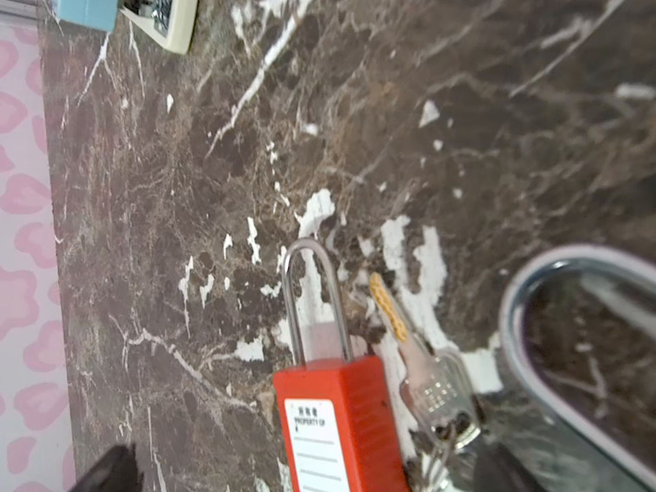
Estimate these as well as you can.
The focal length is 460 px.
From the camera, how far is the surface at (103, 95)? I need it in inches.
14.4 in.
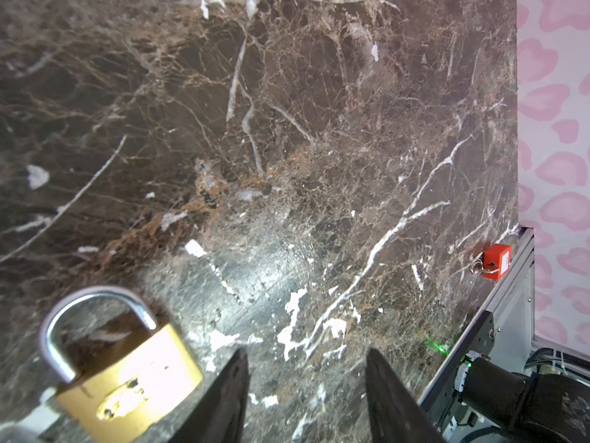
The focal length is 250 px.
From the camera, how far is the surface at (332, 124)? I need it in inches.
7.1 in.
